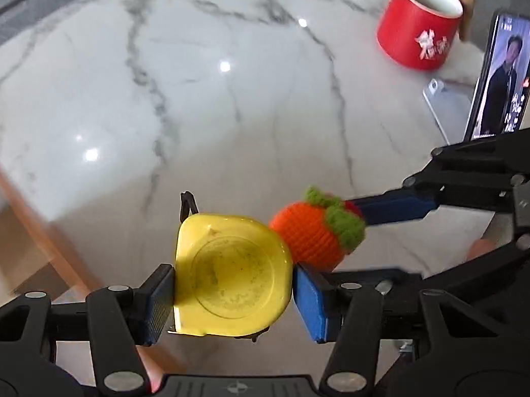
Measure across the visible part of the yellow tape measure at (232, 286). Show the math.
Real size ≈ 4.7 cm
Edge pixels: (232, 336), (234, 216)
Size in pixels = √((234 − 232)² + (336 − 216)²) = 120 px
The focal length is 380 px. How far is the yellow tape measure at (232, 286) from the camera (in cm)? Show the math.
Depth = focal length × real size / size in pixels = 380 × 4.7 / 120 = 14.9 cm
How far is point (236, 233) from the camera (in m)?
0.143
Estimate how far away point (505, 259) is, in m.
0.120
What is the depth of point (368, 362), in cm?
6.5
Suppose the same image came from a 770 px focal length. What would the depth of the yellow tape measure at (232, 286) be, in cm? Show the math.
Depth = focal length × real size / size in pixels = 770 × 4.7 / 120 = 30.2 cm
